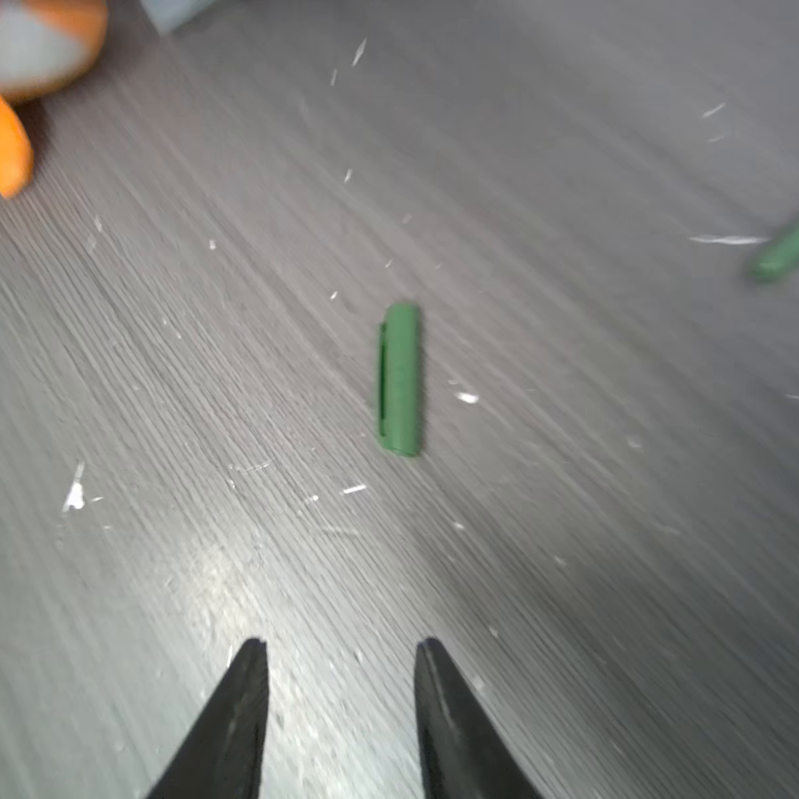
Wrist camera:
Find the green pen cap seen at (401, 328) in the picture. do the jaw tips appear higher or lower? lower
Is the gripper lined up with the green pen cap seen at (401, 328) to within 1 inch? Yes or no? no
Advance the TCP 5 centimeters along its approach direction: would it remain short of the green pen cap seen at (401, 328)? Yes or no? yes
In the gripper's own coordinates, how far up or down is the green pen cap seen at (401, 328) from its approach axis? up by 3.2 centimeters
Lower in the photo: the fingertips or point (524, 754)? point (524, 754)
